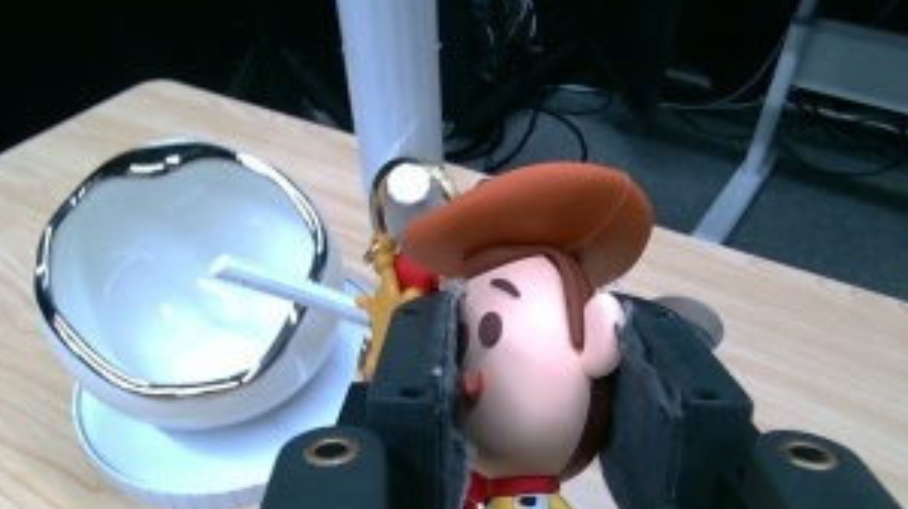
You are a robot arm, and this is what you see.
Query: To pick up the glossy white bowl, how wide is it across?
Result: 13.1 centimetres
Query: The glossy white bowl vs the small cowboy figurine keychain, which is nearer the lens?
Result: the small cowboy figurine keychain
